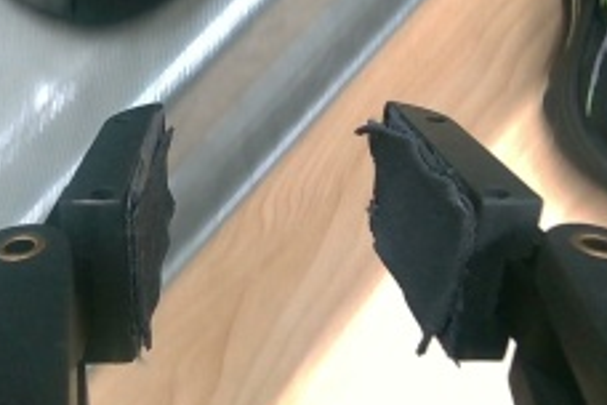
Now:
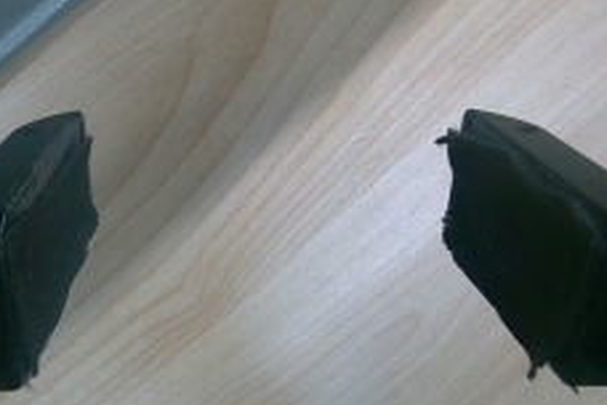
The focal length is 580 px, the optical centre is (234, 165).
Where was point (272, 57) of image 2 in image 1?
[228, 385]
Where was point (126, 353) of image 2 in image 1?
out of view
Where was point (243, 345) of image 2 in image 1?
out of view
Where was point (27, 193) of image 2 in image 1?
on the gripper
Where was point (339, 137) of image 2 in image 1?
out of view
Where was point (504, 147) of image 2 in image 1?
on the gripper
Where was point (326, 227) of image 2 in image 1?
out of view
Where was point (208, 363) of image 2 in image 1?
out of view
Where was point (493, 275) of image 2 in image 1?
on the gripper
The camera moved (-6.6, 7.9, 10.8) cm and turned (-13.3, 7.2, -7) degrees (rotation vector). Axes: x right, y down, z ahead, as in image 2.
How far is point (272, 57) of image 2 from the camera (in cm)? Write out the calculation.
In image 1: (228, 385)
Lens distortion: small
With the camera's turn undone = (228, 385) rotated by (13.3, -7.2, 7) degrees = (139, 236)
Shift in y = 236 − 57 = 179 px
Pixels from centre = 236 − 165 = 71 px
Depth = (focal length × move down − pixels from centre × move ahead) ÷ shift = (580 × 7.9 − 71 × 10.8) ÷ 179 = (4582 − 766.8) ÷ 179 = 3815.2 ÷ 179 = 21.3 cm
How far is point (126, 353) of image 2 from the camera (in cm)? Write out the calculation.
In image 1: out of view, so can't triangulate
Depth ≈ 20.3 cm
